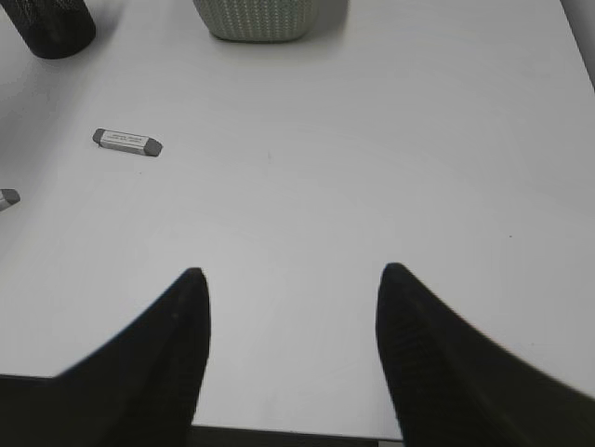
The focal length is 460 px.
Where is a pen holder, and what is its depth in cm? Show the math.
Location: (240, 20)
Edge pixels: (203, 21), (314, 21)
Size in pixels = 314 - 203 = 111 px
Real size ≈ 12.3 cm
Depth = focal length · real size / size in pixels = 460 · 12.3 / 111 = 51.0 cm
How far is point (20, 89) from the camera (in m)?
0.495
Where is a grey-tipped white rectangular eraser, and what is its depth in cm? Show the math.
Location: (114, 140)
Edge pixels: (93, 135), (161, 149)
Size in pixels = √((161 - 93)² + (149 - 135)²) = 69 px
Real size ≈ 6.7 cm
Depth = focal length · real size / size in pixels = 460 · 6.7 / 69 = 44.7 cm
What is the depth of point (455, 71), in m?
0.486
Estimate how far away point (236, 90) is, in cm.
48.4
